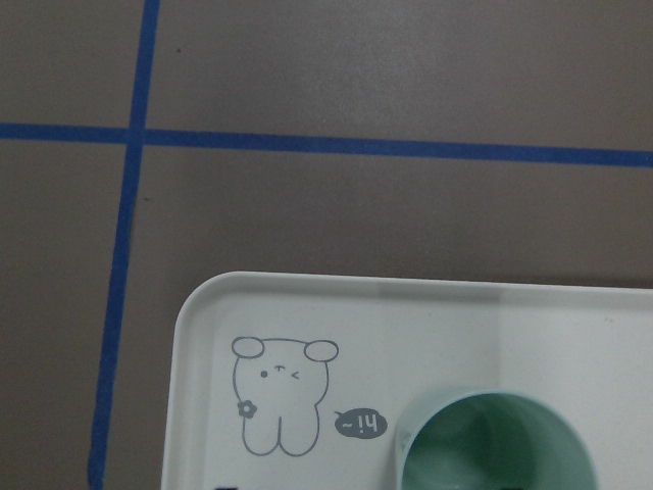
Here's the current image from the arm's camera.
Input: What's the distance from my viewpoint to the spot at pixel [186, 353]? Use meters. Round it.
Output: 0.26 meters
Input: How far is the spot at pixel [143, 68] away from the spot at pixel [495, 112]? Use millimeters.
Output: 219 millimeters
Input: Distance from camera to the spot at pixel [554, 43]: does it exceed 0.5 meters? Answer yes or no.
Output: no
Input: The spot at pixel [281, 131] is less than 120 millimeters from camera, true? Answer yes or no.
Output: no
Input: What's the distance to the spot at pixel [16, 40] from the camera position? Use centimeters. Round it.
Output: 30 centimeters
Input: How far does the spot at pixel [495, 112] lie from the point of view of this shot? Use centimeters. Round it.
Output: 29 centimeters
